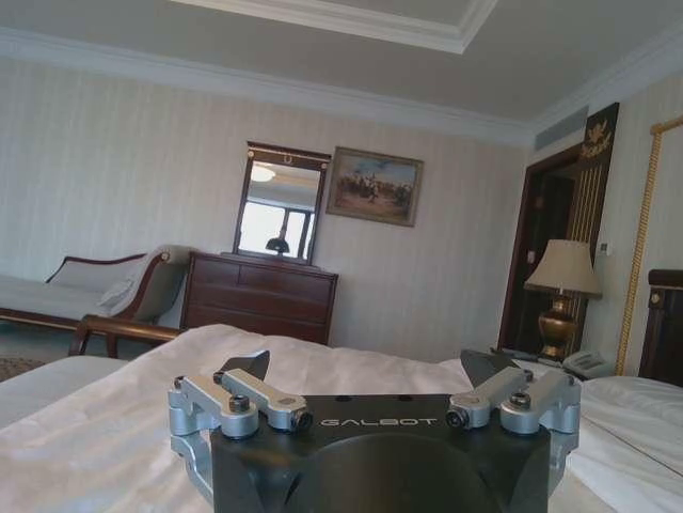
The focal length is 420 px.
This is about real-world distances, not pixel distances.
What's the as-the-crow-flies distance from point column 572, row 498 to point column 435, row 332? The vector from point column 572, row 498 to point column 435, row 332 has a length of 2.98m.
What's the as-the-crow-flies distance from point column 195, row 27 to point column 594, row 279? The vector from point column 195, row 27 to point column 594, row 279 has a length of 3.11m.
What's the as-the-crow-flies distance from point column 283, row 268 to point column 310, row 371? The vector from point column 283, row 268 to point column 310, row 371 has a length of 1.97m.
